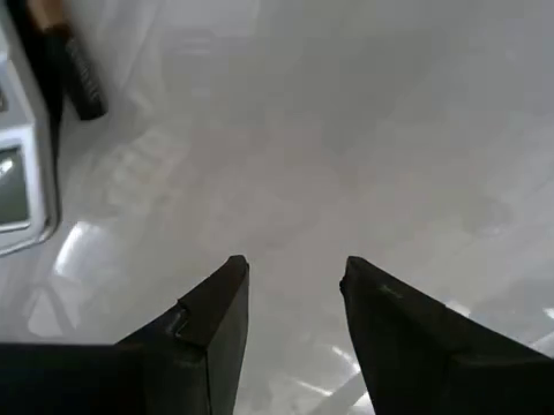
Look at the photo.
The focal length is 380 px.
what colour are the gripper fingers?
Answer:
The gripper fingers are black.
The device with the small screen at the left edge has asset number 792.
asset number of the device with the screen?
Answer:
792
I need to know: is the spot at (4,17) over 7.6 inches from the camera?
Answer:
no
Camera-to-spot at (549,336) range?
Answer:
7.2 inches
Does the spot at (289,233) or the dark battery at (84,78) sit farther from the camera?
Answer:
the spot at (289,233)
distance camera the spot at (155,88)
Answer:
4.9 inches
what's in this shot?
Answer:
A wrist camera view of two gripper fingers over a shiny pale grey surface, with part of a device with a small screen and a battery-like cylinder at the upper left.
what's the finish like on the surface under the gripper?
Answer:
shiny, with glare and creases
